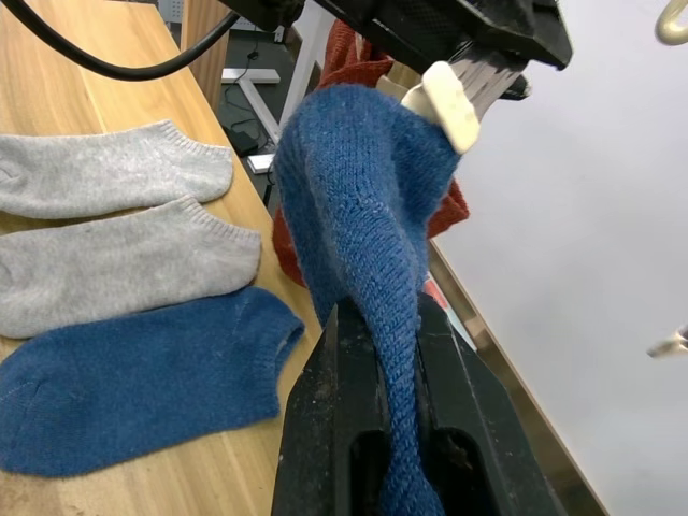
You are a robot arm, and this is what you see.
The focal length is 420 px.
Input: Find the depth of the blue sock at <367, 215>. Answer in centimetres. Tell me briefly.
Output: In this image, the depth of the blue sock at <367, 215> is roughly 8.4 cm.
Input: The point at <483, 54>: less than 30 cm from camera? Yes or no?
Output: yes
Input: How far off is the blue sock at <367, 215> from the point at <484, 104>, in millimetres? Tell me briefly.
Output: The distance from the point at <484, 104> to the blue sock at <367, 215> is 70 mm.
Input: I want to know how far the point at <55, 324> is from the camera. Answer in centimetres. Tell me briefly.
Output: The point at <55, 324> appears at a camera distance of 24.5 cm.
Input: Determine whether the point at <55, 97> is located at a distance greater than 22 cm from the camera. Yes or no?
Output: yes
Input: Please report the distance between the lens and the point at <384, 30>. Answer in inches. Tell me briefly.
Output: The point at <384, 30> is at a depth of 4.9 in.
